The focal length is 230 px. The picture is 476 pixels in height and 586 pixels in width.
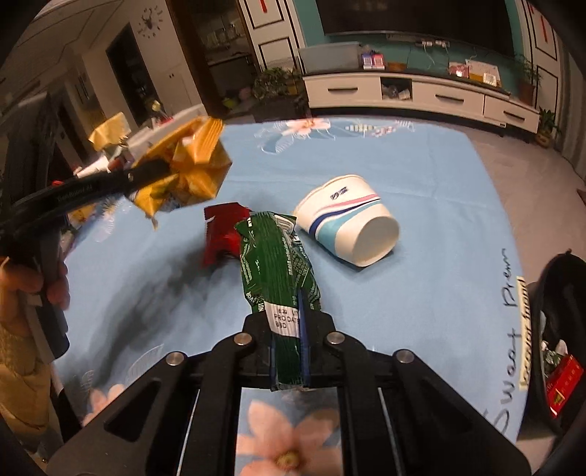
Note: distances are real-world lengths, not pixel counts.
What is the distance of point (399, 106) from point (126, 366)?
75.39 inches

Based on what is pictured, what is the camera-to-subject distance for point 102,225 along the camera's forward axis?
0.404 meters

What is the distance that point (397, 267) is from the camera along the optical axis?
0.185 m

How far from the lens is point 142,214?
1.241 feet

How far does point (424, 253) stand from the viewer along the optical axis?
0.185 m

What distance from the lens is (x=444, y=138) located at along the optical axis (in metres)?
0.315

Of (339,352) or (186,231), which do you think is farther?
(186,231)

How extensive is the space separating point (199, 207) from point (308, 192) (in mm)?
173

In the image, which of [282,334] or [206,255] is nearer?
[282,334]

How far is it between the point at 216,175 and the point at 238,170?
0.726 ft

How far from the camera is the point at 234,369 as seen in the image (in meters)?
0.061

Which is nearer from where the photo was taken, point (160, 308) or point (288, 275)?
point (288, 275)

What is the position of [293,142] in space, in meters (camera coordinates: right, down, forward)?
(0.006, -0.185, 0.409)

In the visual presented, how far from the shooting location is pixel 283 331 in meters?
0.094

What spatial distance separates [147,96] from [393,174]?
4.381 metres

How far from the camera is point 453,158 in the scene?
10.73 inches

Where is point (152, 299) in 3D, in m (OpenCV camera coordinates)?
(-0.164, 0.073, 0.226)
